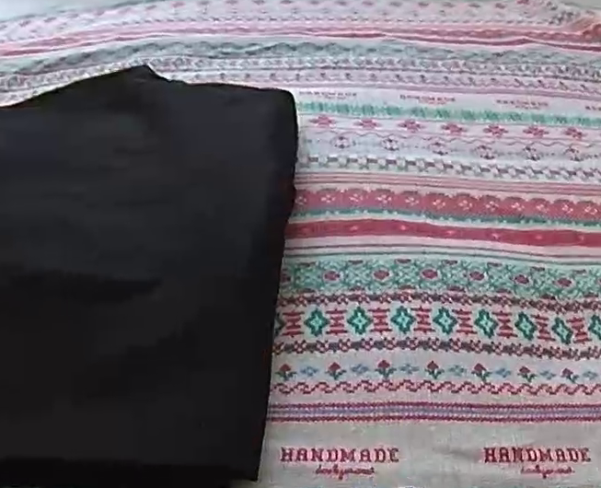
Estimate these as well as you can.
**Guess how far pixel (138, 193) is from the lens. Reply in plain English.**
In camera coordinates, pixel (138, 193) has a depth of 31.3 cm.

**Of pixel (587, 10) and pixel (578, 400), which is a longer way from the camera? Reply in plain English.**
Of pixel (587, 10) and pixel (578, 400), the one sitting further away is pixel (587, 10).

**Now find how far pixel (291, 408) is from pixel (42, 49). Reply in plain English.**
The estimated distance from pixel (291, 408) to pixel (42, 49) is 47.2 cm.

